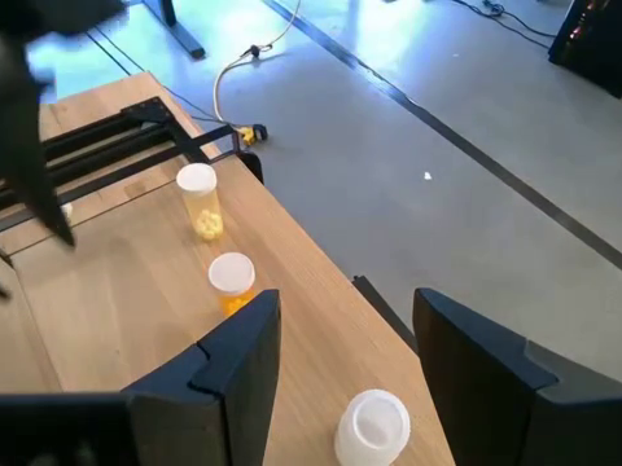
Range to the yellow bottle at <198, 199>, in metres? ~0.29m
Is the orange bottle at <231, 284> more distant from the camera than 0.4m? no
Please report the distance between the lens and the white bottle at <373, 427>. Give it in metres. ~0.19m
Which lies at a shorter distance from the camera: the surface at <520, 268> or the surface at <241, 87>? the surface at <520, 268>
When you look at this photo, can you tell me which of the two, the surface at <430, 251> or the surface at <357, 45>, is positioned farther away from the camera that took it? the surface at <357, 45>
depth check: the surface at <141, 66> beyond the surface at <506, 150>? yes
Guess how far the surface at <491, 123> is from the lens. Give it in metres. ~2.05m
